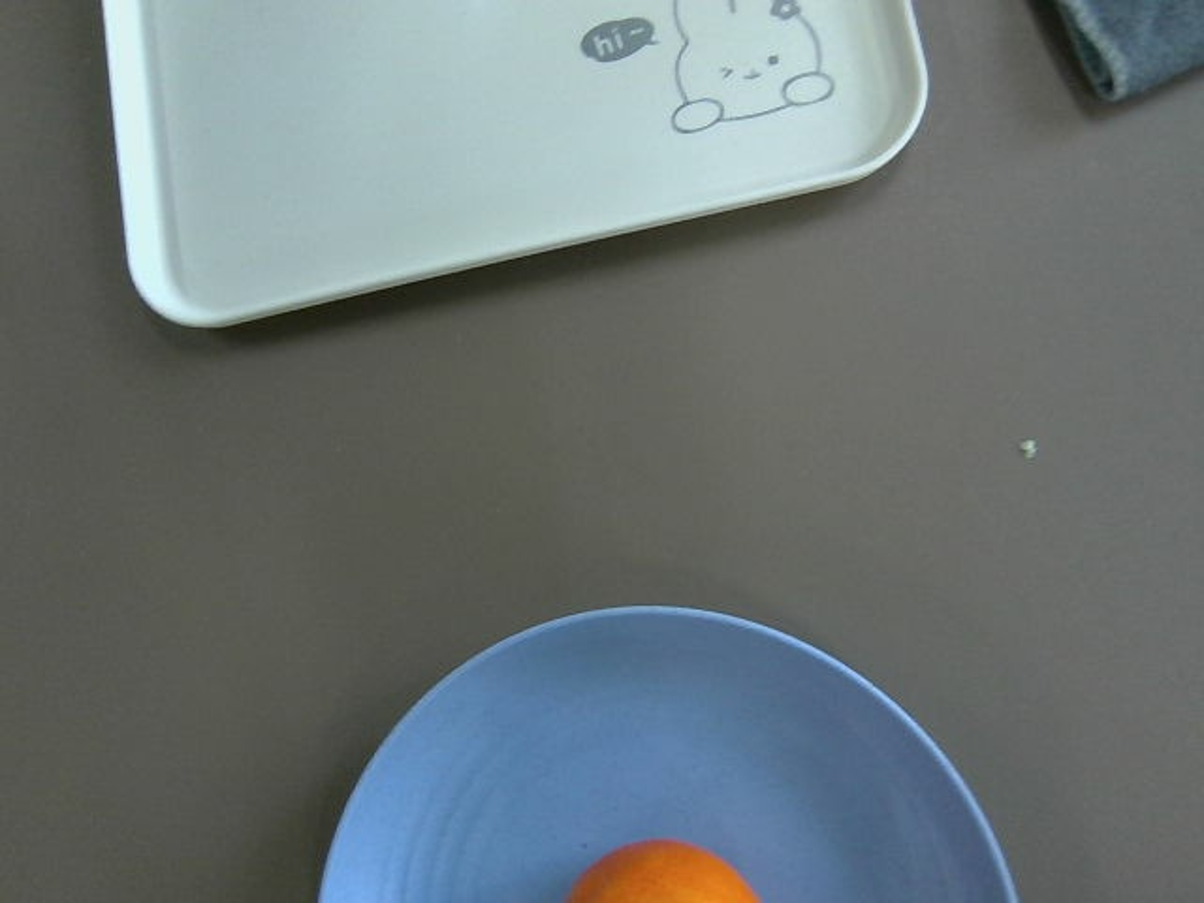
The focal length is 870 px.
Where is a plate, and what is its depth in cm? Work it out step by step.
Position in the image: (608, 728)
Edges: (377, 755), (941, 755)
Size in pixels = 941 - 377 = 564 px
Actual size ~ 18.5 cm
Distance = focal length * actual size / size in pixels = 870 * 18.5 / 564 = 28.5 cm
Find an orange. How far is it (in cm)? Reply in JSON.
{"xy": [649, 870], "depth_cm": 29.5}
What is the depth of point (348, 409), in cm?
35.1
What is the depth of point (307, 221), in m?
0.36
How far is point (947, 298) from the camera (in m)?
0.33
